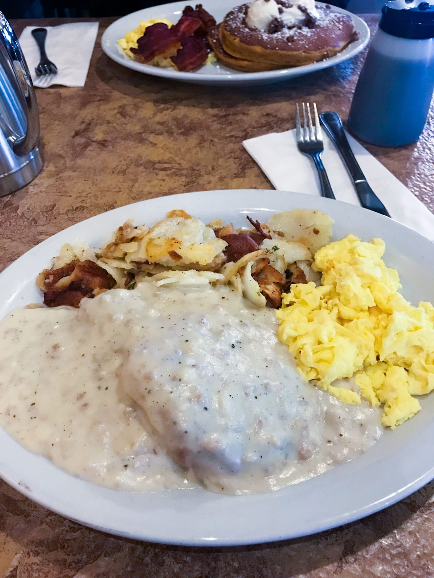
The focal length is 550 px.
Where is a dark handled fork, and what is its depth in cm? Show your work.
Position in the image: (313, 145)
Opposite edges: (302, 103), (328, 198)
Size in the image = sqrt((328 - 302)**2 + (198 - 103)**2) = 98 px
True size ~ 10.1 cm
Distance = focal length * true size / size in the image = 550 * 10.1 / 98 = 56.7 cm
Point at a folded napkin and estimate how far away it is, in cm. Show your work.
Position in the image: (62, 52)
Opposite edges: (28, 66), (95, 39)
Size in the image = sqrt((95 - 28)**2 + (66 - 39)**2) = 72 px
True size ~ 9.6 cm
Distance = focal length * true size / size in the image = 550 * 9.6 / 72 = 73.3 cm
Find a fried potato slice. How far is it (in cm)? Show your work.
Position in the image: (303, 227)
Opposite edges: (268, 219), (331, 233)
Size in the image = sqrt((331 - 268)**2 + (233 - 219)**2) = 65 px
True size ~ 5.3 cm
Distance = focal length * true size / size in the image = 550 * 5.3 / 65 = 44.8 cm
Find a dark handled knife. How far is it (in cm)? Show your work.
Position in the image: (352, 163)
Opposite edges: (325, 112), (386, 216)
Size in the image = sqrt((386 - 325)**2 + (216 - 112)**2) = 121 px
True size ~ 11.7 cm
Distance = focal length * true size / size in the image = 550 * 11.7 / 121 = 53.2 cm
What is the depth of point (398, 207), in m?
0.499
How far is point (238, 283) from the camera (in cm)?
41.4
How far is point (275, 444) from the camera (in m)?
0.343
